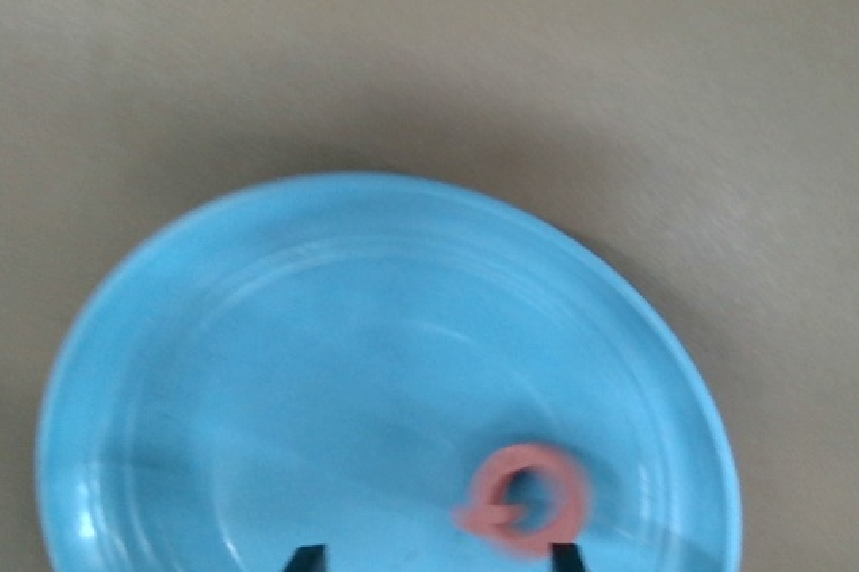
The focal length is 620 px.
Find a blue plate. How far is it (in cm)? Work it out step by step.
Pixel: (300, 371)
Opposite edges: (40, 449), (728, 449)
Size in pixels = 728 - 40 = 688 px
Actual size ≈ 19.0 cm
Depth = focal length * actual size / size in pixels = 620 * 19.0 / 688 = 17.1 cm
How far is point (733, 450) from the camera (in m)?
0.178
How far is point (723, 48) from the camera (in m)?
0.154
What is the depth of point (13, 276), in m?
0.187
